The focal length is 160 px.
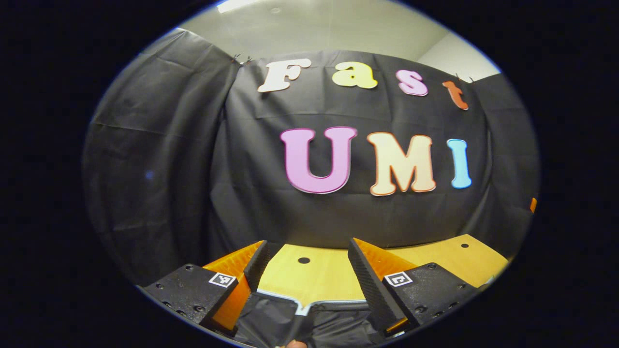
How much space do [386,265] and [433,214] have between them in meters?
0.71

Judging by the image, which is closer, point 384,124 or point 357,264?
point 357,264

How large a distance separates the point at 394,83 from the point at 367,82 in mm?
156

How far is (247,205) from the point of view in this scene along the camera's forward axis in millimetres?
721

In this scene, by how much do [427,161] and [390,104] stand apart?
33.8 cm

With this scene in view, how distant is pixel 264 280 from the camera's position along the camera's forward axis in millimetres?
409

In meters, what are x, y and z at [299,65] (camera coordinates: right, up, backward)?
(-0.054, 0.699, -0.632)

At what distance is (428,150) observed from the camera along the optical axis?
0.53 m

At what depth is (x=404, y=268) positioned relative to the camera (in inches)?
2.82

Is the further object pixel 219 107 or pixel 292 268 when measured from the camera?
pixel 219 107

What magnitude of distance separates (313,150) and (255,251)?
1.827 feet

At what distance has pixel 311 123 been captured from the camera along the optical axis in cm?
62.5

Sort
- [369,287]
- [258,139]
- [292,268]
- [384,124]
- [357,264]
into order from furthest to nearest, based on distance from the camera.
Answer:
[258,139] → [384,124] → [292,268] → [357,264] → [369,287]

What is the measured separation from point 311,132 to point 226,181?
1.626ft

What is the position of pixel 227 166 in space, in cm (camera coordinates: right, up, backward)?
(-41.2, 6.7, -70.6)

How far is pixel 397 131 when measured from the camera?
0.56m

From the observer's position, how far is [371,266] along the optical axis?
0.281 feet

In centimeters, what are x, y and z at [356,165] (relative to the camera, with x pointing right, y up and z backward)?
(19.0, 5.8, -60.1)

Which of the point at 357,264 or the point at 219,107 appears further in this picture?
the point at 219,107

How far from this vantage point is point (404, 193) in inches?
22.23

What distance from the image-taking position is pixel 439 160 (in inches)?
20.66

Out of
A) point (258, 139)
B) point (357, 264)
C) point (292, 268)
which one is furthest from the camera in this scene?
point (258, 139)

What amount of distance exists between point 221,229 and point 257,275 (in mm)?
774
